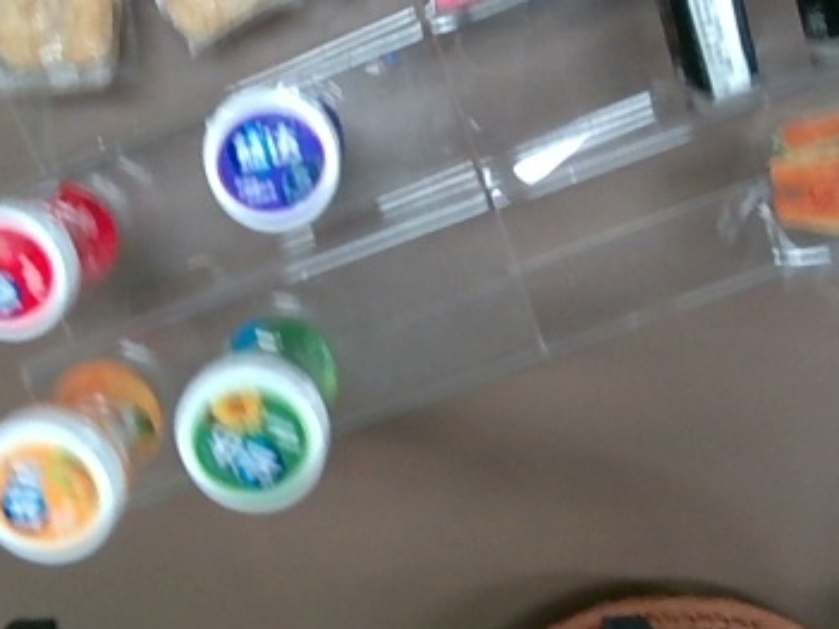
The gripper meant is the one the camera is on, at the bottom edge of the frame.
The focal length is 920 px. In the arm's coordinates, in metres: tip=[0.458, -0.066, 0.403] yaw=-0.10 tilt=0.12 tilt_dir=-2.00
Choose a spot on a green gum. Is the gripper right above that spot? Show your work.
Green gum: pixel (254, 429)
Where the gripper would land: (409, 234)
Error right in the picture ≈ -0.051 m
Error up in the picture ≈ -0.034 m
Picture right, in the arm's axes = (cos(yaw), sin(yaw)) = (cos(-0.10), sin(-0.10)) = (0.995, -0.100)
Picture up, in the arm's axes = (-sin(yaw), cos(yaw)) = (0.100, 0.995)
Move = error right · picture right + error up · picture up = -0.051 · (0.995, -0.100) + (-0.034) · (0.100, 0.995) = (-0.054, -0.029) m
New position = tip + move = (0.458, -0.066) + (-0.054, -0.029) = (0.404, -0.095) m
Distance to move = √((-0.054)² + (-0.029)²) = 0.061 m
Lined up (within 0.02 m)? 0.061 ≥ 0.02, so no
